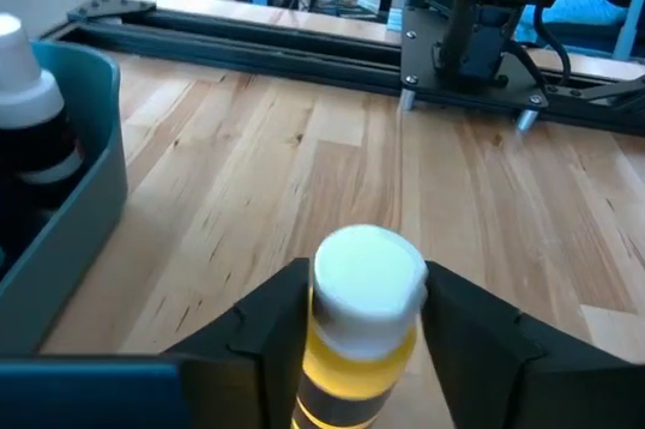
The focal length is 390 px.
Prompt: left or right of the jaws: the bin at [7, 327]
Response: left

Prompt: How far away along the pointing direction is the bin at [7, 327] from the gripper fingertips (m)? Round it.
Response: 0.02 metres

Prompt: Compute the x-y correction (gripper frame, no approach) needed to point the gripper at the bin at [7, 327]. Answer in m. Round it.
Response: 0.13 metres to the left, 0.03 metres down

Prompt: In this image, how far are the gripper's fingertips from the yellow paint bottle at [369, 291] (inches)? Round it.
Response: 1 inch

